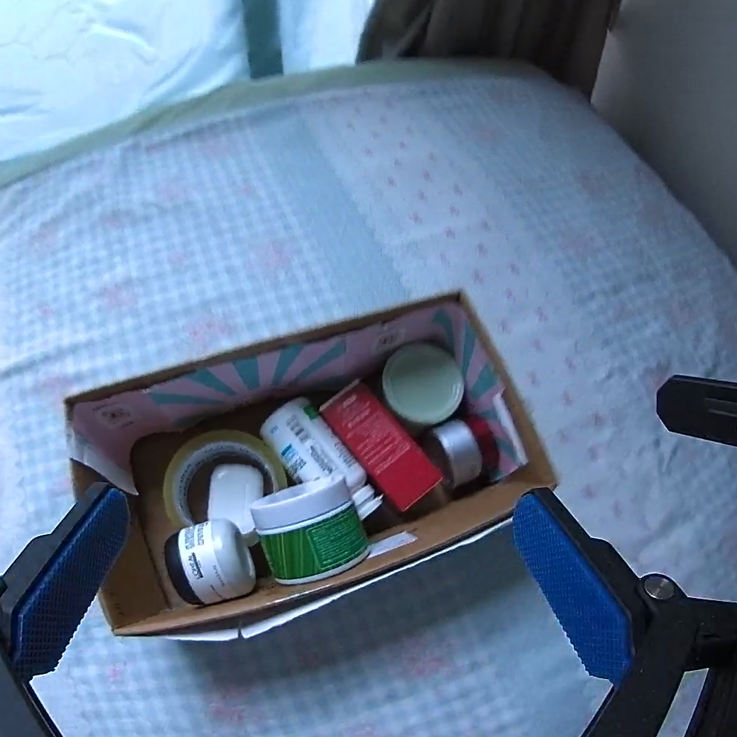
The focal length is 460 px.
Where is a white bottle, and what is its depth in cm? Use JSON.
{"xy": [307, 442], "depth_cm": 34.3}
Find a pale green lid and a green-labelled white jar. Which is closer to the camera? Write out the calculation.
Pale green lid: pixel (424, 376), depth ~ 36.9 cm
Green-labelled white jar: pixel (311, 536), depth ~ 26.6 cm
Compare the depths: 26.6 < 36.9
Closer: green-labelled white jar
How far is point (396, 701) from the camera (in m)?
0.29
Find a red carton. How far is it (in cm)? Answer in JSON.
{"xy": [378, 446], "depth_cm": 34.8}
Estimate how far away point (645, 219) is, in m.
0.50
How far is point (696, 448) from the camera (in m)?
0.37
